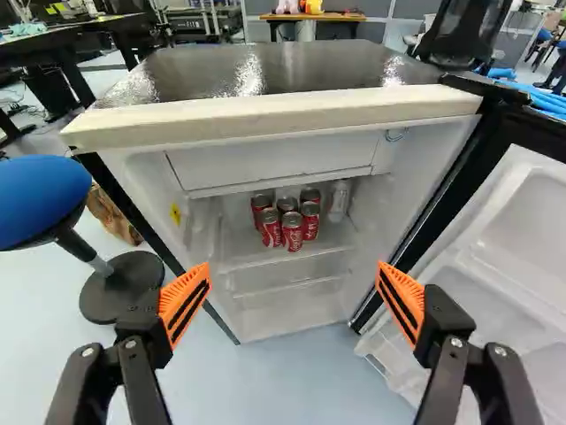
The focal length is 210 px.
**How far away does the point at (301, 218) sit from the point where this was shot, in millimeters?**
From where the picture was taken, the point at (301, 218) is about 512 millimeters away.

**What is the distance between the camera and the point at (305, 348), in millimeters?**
The point at (305, 348) is at a depth of 755 millimeters.

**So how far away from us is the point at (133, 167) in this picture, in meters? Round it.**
In this image, the depth of the point at (133, 167) is roughly 0.23 meters.

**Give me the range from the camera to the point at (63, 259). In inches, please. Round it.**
In this image, the depth of the point at (63, 259) is roughly 40 inches.

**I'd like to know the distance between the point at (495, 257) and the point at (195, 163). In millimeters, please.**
The distance of the point at (495, 257) from the point at (195, 163) is about 437 millimeters.

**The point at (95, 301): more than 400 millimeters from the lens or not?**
Yes

